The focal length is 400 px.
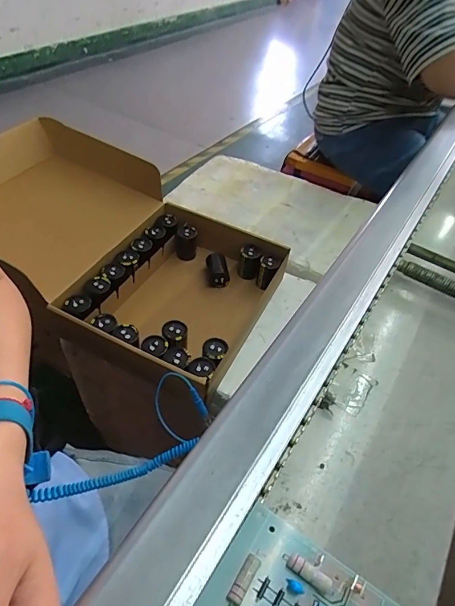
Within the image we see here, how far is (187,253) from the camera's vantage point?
72.4 cm

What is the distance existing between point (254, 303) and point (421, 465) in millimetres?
369

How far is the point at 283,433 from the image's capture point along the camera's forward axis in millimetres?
268

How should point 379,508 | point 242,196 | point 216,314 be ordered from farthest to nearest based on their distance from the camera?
point 242,196 → point 216,314 → point 379,508

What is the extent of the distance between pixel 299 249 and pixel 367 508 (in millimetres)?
521

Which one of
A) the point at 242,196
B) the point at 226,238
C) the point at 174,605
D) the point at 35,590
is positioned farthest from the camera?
the point at 242,196

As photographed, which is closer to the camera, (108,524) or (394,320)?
(108,524)

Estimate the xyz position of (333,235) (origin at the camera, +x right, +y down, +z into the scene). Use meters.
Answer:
(0.210, -0.134, 0.803)

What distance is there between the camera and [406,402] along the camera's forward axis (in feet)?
1.383

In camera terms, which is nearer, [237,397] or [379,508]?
[237,397]

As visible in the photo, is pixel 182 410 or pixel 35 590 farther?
pixel 182 410

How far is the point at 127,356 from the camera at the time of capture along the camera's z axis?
0.528m

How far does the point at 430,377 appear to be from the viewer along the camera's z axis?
0.449 m

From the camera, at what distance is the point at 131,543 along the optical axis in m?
0.212

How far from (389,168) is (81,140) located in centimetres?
71.9

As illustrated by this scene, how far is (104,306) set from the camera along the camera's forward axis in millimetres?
600

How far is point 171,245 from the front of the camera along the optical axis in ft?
2.298

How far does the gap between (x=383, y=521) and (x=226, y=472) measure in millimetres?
186

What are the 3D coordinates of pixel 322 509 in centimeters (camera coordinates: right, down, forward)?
(8.0, 17.4, 34.1)

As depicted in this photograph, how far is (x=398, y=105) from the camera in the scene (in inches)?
39.59

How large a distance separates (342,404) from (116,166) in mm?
579

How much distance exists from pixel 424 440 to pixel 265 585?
24.6 centimetres

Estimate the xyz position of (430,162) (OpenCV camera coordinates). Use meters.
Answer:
(0.269, -0.187, 0.536)
